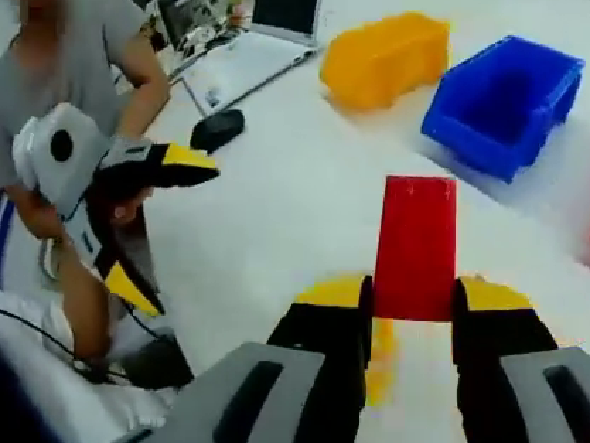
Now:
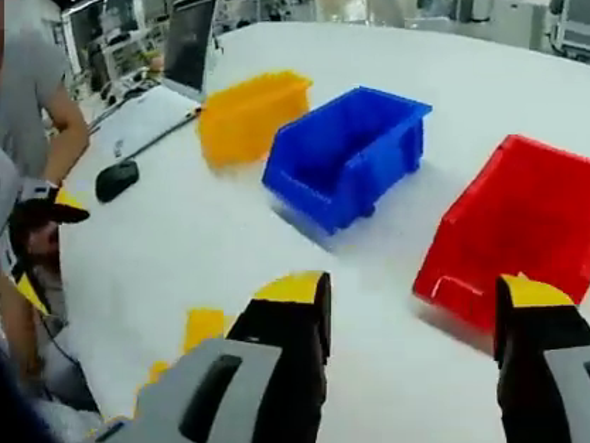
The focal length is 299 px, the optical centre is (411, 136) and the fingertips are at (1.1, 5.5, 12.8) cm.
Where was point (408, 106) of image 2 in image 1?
[563, 59]
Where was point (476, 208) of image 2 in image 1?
out of view
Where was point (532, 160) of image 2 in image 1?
out of view
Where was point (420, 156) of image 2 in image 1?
[570, 108]
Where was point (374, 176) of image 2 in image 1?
[546, 125]
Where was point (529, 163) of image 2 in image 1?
out of view
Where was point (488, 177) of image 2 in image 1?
out of view
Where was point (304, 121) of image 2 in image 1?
[468, 66]
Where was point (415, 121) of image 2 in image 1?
[576, 74]
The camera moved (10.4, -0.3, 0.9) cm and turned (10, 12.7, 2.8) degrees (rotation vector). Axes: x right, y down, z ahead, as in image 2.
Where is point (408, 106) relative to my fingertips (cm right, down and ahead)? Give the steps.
Same point in image 1: (563, 59)
Lens distortion: too large to triangulate
Depth ≈ 34.5 cm
Right of the camera = (x − centre x) × depth / focal length = (408 − 411) × 34.5 / 299 = -0.3 cm
Down from the camera = (y − centre y) × depth / focal length = (106 − 136) × 34.5 / 299 = -3.5 cm
Offset = (right, down, depth) − fingertips = (-0.3, -3.5, 34.5) − (1.1, 5.5, 12.8) = (-1.4, -9.0, 21.7) cm
Between the fingers? no
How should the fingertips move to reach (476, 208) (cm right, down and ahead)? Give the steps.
Same point in image 1: out of view, so can't triangulate
Depth ≈ 21.0 cm
Right of the camera ≈ 4.7 cm
Down from the camera ≈ 5.2 cm
Offset = (right, down, depth) − fingertips = (4.7, 5.2, 21.0) − (1.1, 5.5, 12.8) = (3.6, -0.3, 8.2) cm
Between the fingers? no
